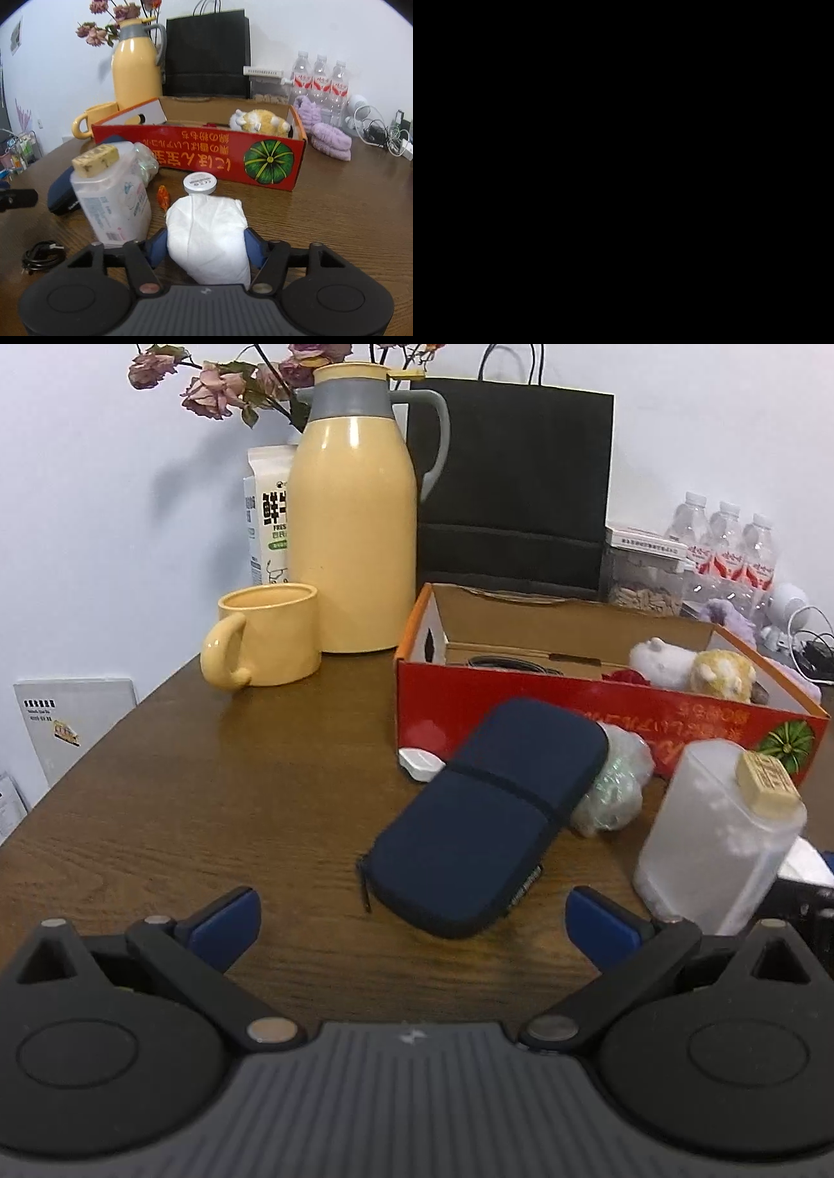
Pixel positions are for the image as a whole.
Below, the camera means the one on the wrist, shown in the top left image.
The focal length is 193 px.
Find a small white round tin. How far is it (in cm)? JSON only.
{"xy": [200, 182], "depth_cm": 23.1}
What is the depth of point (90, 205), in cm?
12.0
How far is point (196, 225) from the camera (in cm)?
12.2
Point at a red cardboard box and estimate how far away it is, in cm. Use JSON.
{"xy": [206, 160], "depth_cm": 24.2}
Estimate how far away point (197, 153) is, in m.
0.239
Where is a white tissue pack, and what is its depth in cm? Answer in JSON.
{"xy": [206, 227], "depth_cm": 12.1}
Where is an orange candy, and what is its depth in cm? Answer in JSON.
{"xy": [164, 195], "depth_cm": 20.8}
